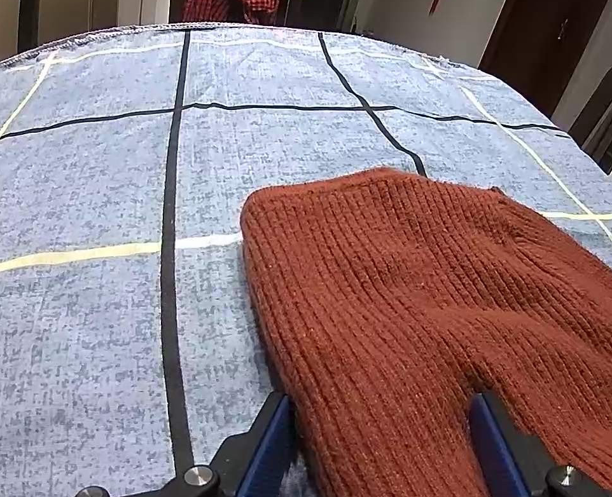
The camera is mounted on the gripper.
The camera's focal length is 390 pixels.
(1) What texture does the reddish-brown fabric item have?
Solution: A ribbed knit texture
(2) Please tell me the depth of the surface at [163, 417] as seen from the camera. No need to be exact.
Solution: 5 inches
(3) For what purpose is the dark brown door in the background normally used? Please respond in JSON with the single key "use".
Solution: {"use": "closing off or giving access to a room"}
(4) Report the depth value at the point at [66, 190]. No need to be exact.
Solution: 8 inches
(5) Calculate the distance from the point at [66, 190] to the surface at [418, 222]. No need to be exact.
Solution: 8 inches
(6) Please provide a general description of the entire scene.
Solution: A reddish-brown knitted item lies on a broad surface covered with blue fabric that is crossed by dark and pale lines. Two gripper fingers with blue parts are visible at the bottom edge of the view. An indoor room with pale walls and a dark brown door appears in the background.
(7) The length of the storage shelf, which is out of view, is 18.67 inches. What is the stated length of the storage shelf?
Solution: 18.67 inches
